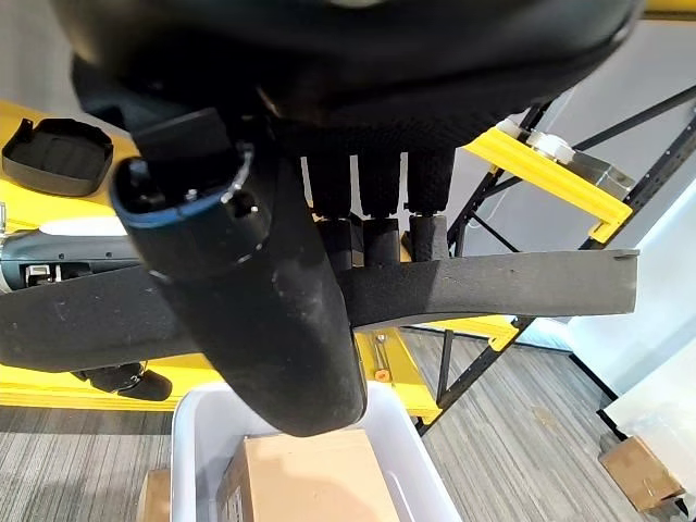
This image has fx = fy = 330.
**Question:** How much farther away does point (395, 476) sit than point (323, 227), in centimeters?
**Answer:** approx. 50.6 cm

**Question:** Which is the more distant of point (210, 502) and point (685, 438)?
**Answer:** point (685, 438)

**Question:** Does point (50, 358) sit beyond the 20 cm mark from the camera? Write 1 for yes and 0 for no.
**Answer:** 0

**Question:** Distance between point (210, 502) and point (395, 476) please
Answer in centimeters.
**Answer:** approx. 32.6 cm

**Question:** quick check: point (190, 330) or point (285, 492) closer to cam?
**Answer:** point (190, 330)

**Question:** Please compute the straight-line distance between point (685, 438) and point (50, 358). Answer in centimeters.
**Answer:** approx. 204.9 cm

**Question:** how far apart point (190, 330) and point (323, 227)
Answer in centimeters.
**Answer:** approx. 5.8 cm

